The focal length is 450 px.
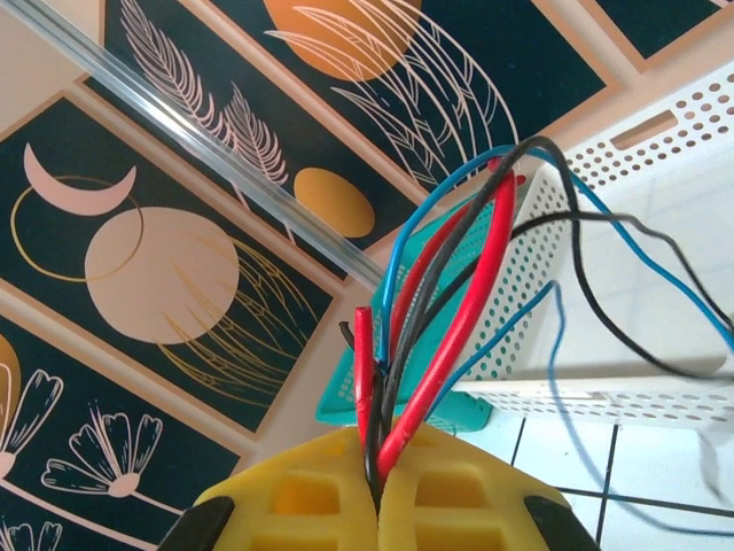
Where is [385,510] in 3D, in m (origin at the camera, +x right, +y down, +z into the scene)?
(0.003, 0.031, 0.061)

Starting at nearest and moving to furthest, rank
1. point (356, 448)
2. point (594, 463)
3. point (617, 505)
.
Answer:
point (356, 448), point (617, 505), point (594, 463)

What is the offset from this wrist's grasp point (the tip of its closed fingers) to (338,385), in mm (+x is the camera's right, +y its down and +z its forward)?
(-42, 116, 557)

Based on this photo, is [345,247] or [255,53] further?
[345,247]

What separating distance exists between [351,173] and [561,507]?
76.9 centimetres

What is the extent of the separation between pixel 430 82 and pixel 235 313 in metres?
0.52

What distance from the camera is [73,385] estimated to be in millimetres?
682

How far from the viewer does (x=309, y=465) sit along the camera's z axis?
0.237 ft

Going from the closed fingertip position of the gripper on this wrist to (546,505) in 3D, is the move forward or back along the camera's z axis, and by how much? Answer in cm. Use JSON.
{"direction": "back", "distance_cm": 3.3}

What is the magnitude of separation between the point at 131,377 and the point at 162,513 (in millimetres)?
216

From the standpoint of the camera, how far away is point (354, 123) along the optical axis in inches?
27.69

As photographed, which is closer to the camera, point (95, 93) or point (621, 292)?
point (621, 292)

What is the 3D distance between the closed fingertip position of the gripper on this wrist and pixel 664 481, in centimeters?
31.8

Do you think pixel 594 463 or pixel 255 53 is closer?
pixel 594 463

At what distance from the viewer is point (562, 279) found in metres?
0.54

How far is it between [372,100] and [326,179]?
0.701ft

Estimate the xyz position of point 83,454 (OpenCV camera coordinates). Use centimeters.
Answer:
(-41.9, 25.7, 66.3)

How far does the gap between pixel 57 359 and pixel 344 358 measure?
1.430 feet

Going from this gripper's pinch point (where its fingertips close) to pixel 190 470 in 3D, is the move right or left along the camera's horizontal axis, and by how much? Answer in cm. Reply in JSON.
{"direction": "left", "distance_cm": 28.6}

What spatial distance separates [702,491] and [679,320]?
0.14 metres

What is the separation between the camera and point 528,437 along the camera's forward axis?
436 millimetres

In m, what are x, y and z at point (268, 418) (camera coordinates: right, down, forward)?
(-0.176, 0.248, 0.812)

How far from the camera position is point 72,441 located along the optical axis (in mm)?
661

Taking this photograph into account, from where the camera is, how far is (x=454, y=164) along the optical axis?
68.4 centimetres

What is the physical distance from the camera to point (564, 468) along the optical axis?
38.2 centimetres

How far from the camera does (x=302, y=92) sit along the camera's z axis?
0.70 metres

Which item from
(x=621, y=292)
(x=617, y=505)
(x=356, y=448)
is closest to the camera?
(x=356, y=448)
